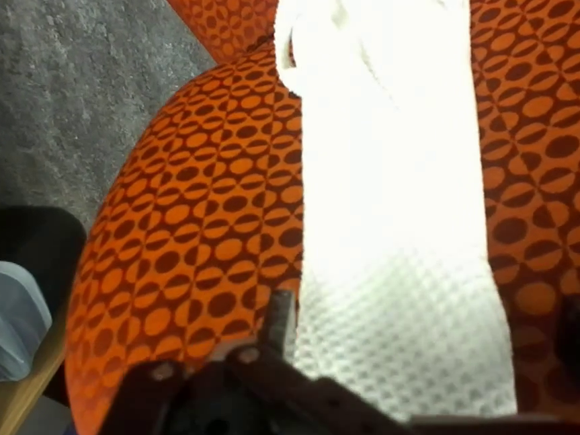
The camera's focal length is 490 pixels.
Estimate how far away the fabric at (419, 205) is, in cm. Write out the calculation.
Physical span ~ 7.3 cm
Opposite edges: (304, 213), (484, 202)
Span in the image = sqrt((484 - 304)**2 + (213 - 202)**2) = 180 px
Distance from the camera = focal length * physical span / span in the image = 490 * 7.3 / 180 = 19.9 cm
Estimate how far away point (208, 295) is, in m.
0.221
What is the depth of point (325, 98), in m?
0.217
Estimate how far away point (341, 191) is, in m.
0.204
